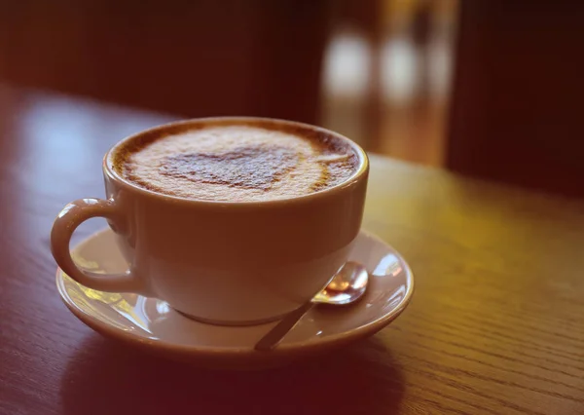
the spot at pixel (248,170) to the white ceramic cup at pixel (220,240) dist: 5.4 cm
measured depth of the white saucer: 38.0 cm
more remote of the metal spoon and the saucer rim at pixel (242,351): The metal spoon
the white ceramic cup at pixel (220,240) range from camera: 35.9 cm
